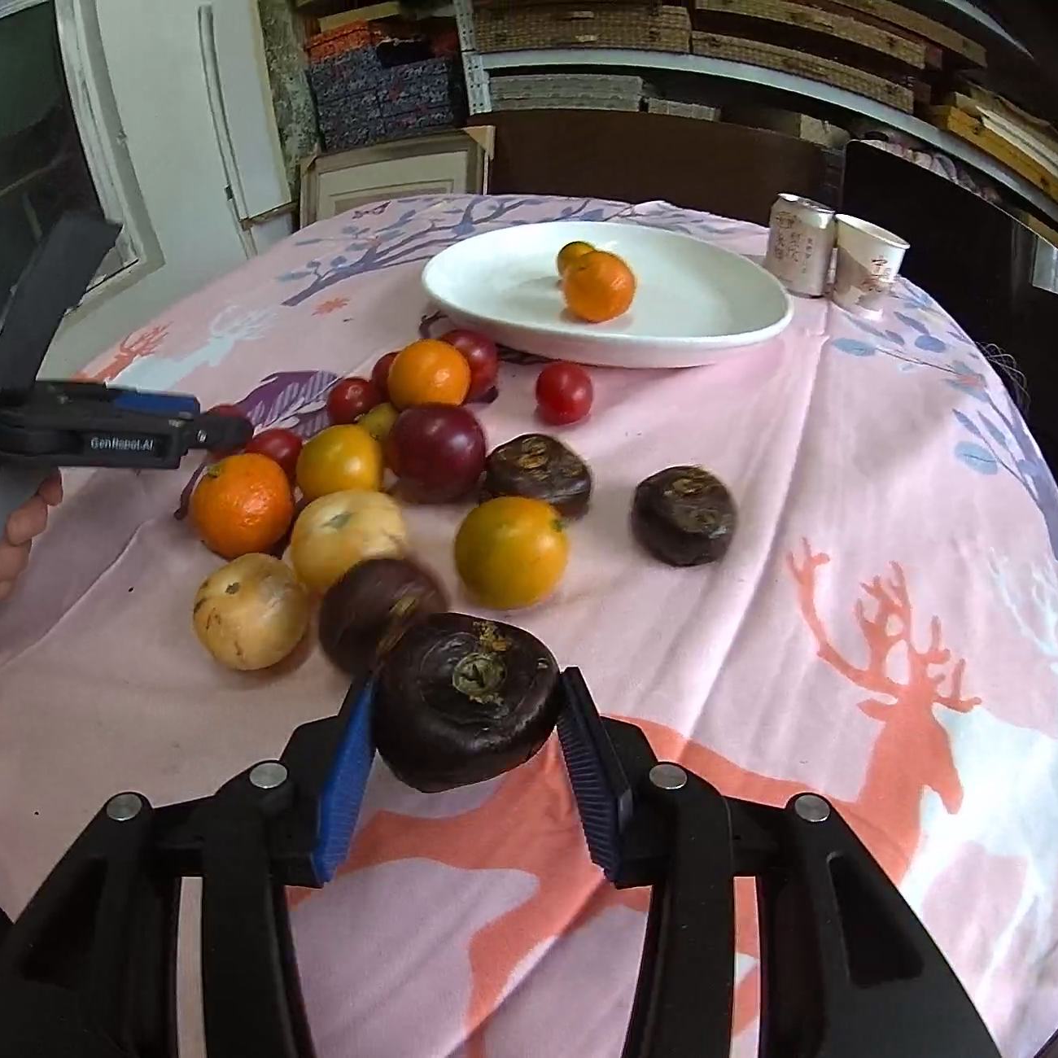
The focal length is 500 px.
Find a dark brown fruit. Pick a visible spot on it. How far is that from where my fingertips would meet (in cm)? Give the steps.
Where the fingertips would meet: pixel (474, 692), depth ≈ 12.9 cm
Dark brown fruit: pixel (468, 705), depth ≈ 10.8 cm
Forward = object depth - fingertip depth = 10.8 - 12.9 = -2.1 cm
Right of the fingertips ≈ -0.2 cm
Down from the fingertips ≈ -0.3 cm
Total distance = √(forward² + right² + down²) = √((-2.1)² + (-0.2)² + (-0.3)²) = 2.1 cm
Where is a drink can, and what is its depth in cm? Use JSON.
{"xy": [799, 245], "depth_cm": 30.1}
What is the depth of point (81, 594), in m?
0.201
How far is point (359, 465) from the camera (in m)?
0.191
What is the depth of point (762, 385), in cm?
24.3
